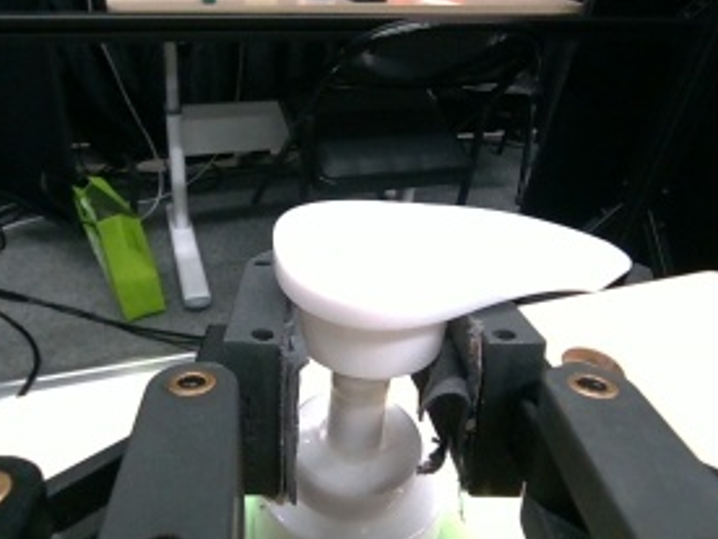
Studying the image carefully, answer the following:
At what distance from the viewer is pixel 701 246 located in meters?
1.38

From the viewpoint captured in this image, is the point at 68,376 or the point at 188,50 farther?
the point at 188,50

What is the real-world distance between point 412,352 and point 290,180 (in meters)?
2.01

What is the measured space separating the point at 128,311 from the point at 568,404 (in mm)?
1392

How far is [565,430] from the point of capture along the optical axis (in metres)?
0.07

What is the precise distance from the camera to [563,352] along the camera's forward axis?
1.609ft

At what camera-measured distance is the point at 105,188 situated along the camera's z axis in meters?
1.25

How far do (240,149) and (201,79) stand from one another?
34.3 centimetres

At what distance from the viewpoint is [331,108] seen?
52.78 inches

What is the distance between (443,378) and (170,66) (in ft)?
4.86

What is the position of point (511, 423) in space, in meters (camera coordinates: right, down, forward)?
(0.022, 0.023, 0.085)

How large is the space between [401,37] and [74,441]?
818mm

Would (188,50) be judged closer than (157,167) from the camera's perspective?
Yes

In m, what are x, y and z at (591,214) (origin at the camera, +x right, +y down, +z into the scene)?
(0.597, -0.141, 1.514)

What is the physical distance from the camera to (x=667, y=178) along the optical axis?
1.40m

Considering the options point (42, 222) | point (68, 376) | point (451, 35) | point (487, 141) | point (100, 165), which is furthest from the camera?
point (487, 141)

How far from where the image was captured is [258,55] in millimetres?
1798

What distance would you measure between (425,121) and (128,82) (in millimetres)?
973

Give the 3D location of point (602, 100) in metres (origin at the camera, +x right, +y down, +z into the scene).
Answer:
(0.547, -0.383, 1.326)

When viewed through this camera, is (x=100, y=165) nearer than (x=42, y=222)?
No

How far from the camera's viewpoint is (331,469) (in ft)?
0.34

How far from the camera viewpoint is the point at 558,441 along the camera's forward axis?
6.9cm

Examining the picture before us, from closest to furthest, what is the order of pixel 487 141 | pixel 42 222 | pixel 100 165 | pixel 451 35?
pixel 451 35 < pixel 42 222 < pixel 100 165 < pixel 487 141
